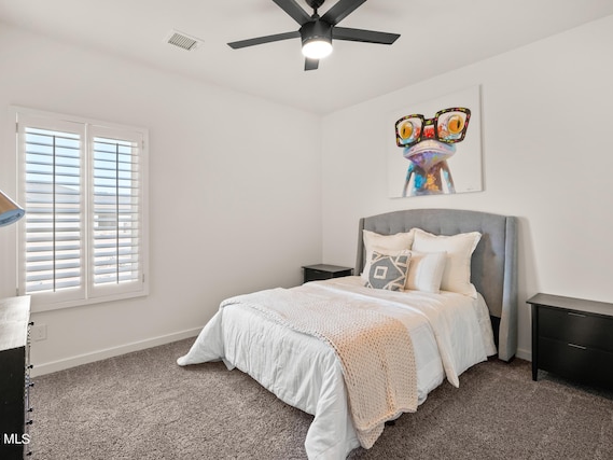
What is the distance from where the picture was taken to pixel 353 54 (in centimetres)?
294

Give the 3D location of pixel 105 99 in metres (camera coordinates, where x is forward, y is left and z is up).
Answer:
(2.85, 1.74, 1.13)

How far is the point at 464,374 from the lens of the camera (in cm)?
261

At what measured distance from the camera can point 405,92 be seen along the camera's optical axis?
12.0 feet

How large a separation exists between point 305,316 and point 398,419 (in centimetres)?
81

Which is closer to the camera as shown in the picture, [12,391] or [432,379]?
[12,391]

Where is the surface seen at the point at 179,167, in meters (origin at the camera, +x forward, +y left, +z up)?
(3.29, 1.27, 0.62)

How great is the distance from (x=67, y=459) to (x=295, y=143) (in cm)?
367

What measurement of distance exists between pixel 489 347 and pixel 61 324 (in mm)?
3486

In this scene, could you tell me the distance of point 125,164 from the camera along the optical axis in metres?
2.93

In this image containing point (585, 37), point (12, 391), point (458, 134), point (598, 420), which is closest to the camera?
point (12, 391)

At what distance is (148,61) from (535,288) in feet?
12.9

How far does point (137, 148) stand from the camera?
9.84 ft

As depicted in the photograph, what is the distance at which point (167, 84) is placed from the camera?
10.5ft

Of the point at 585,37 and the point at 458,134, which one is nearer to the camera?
the point at 585,37

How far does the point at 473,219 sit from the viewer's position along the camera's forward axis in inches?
122

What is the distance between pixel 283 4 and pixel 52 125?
2.00 m

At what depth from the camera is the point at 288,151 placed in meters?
4.24

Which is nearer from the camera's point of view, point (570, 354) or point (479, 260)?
point (570, 354)

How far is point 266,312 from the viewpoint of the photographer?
228 cm

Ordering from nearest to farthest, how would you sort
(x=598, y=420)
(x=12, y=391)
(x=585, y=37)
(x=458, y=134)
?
(x=12, y=391) < (x=598, y=420) < (x=585, y=37) < (x=458, y=134)

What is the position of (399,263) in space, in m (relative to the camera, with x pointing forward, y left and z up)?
(2.94, -0.81, -0.29)

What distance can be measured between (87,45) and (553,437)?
4223 millimetres
